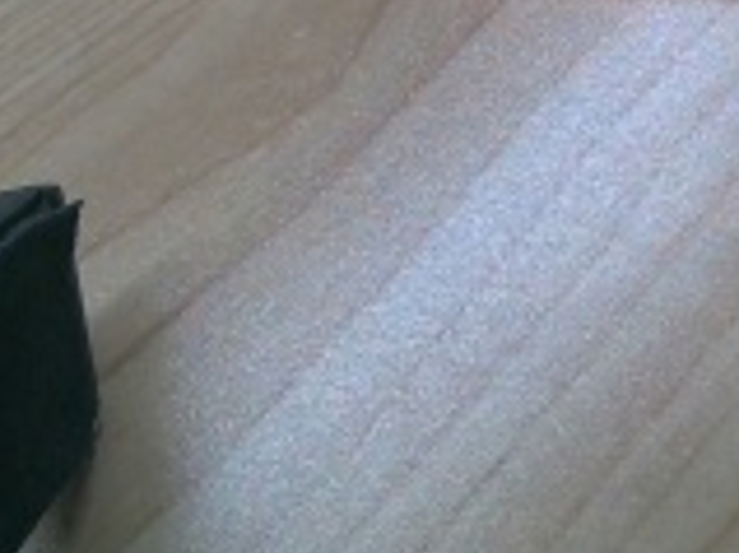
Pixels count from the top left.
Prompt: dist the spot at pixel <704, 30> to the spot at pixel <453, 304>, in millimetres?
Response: about 42 mm

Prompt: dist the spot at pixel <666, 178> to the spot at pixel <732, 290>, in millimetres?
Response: about 13 mm

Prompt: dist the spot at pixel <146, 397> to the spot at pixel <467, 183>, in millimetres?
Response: about 37 mm

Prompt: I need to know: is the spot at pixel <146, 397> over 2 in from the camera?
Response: yes

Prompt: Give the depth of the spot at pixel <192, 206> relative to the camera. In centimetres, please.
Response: about 10.5 cm

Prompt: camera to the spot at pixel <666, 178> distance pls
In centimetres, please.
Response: about 10.0 cm

